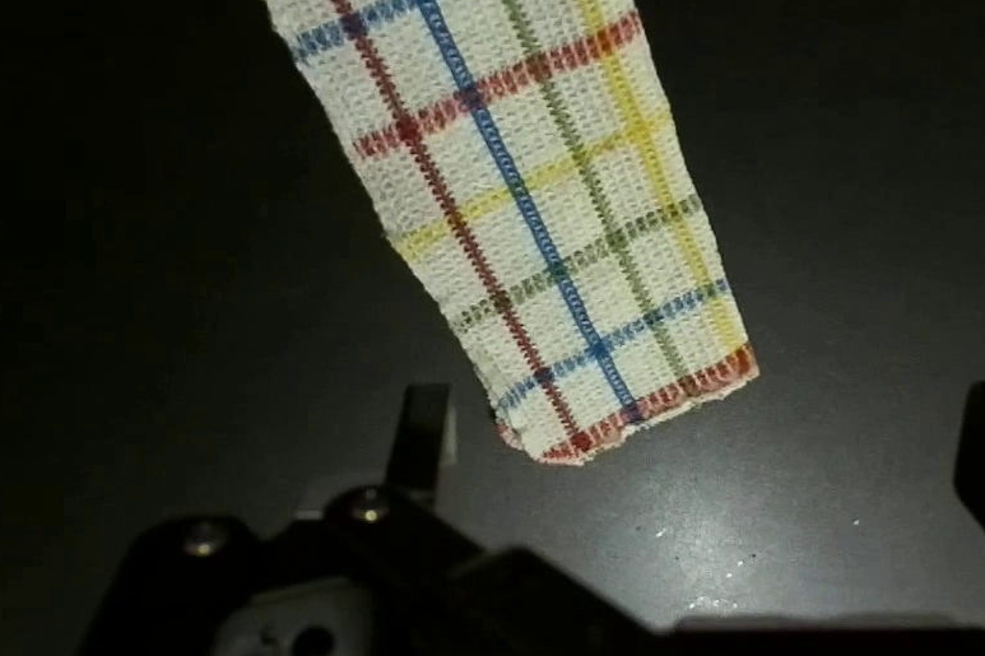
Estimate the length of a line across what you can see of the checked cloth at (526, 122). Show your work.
Actual size ≈ 12.6 cm
Edges: (368, 191), (652, 68)
Size in pixels = √((652 - 368)² + (191 - 68)²) = 309 px
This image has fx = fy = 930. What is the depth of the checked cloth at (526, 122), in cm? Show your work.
Depth = focal length · actual size / size in pixels = 930 · 12.6 / 309 = 37.9 cm
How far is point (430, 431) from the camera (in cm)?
13.8
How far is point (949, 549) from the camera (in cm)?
54.1
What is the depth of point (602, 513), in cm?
48.2
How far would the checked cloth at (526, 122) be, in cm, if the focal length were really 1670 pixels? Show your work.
Depth = focal length · actual size / size in pixels = 1670 · 12.6 / 309 = 68.1 cm
